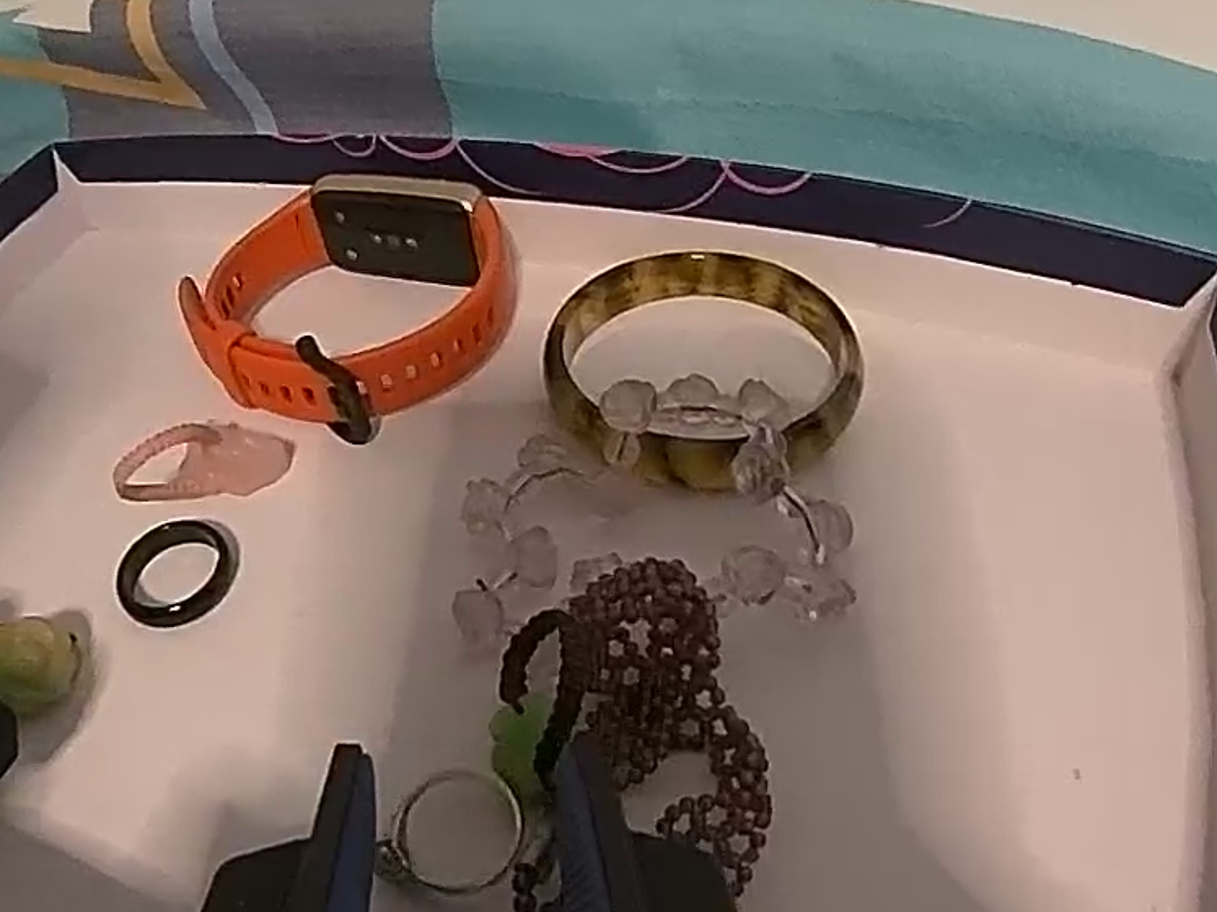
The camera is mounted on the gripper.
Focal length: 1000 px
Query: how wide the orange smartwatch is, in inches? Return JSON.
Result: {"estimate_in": 2.6}
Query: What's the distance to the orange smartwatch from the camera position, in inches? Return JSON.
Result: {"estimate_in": 8.6}
